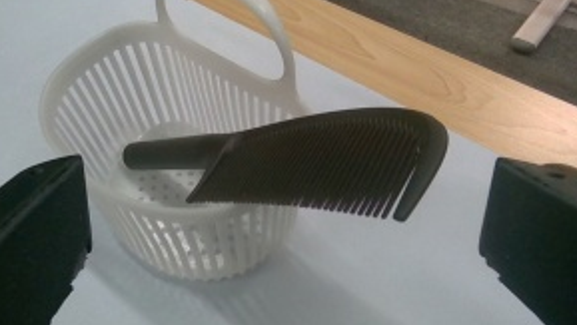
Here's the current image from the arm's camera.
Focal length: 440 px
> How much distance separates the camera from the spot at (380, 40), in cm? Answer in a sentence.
The distance from the camera to the spot at (380, 40) is 40.2 centimetres.
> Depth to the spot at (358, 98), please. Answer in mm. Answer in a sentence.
The distance between the lens and the spot at (358, 98) is 331 millimetres.
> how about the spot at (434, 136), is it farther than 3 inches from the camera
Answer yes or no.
Yes
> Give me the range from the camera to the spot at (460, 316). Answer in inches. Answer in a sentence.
The camera sees the spot at (460, 316) at a depth of 9.6 inches.
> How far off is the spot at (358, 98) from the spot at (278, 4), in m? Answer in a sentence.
The segment joining the spot at (278, 4) and the spot at (358, 98) has a length of 0.164 metres.
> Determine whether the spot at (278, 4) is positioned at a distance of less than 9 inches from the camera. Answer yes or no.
No
